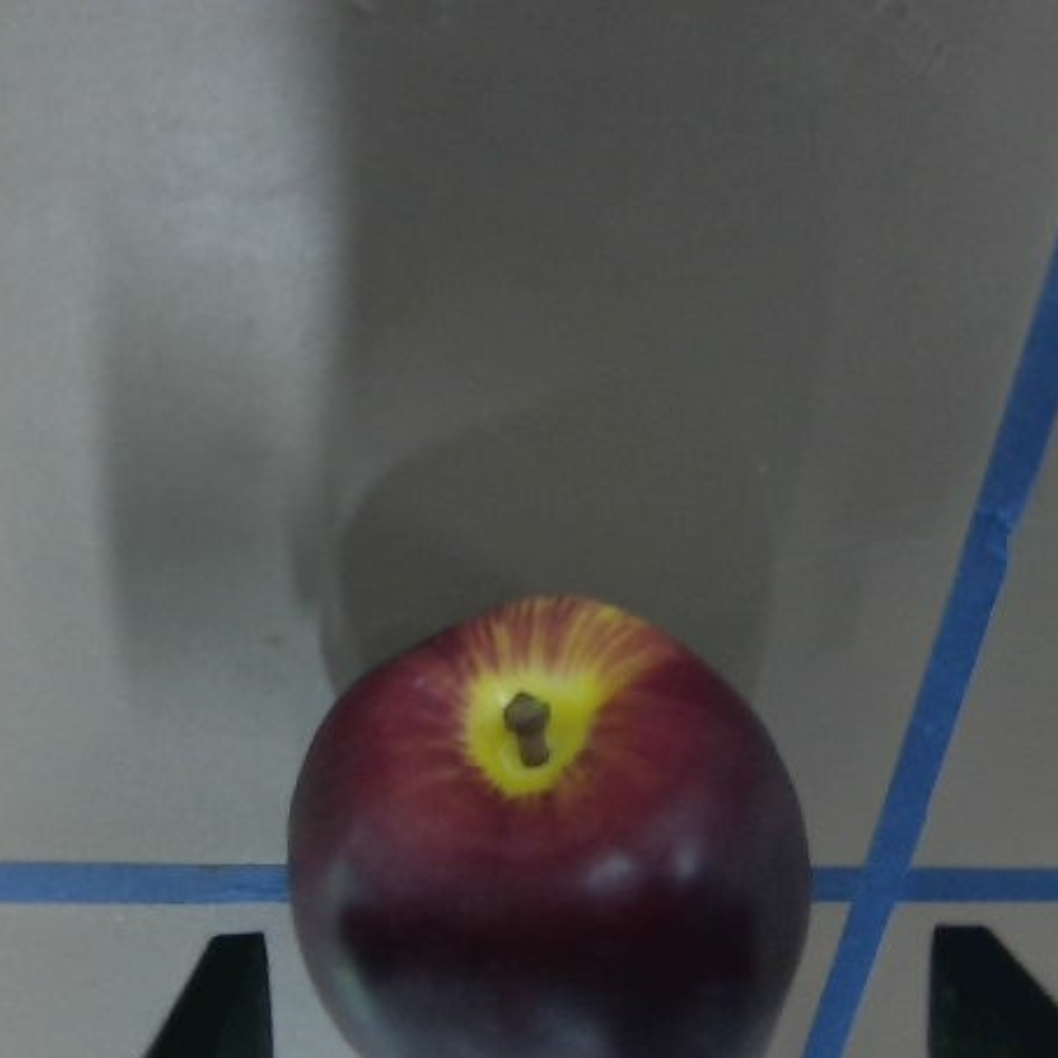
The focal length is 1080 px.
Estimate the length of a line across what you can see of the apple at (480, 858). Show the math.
True span ≈ 7.3 cm
Edge pixels: (290, 858), (806, 858)
Span in pixels = 806 − 290 = 516 px
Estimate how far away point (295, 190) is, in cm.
15.8
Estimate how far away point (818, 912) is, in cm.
23.2
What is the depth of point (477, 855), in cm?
13.9
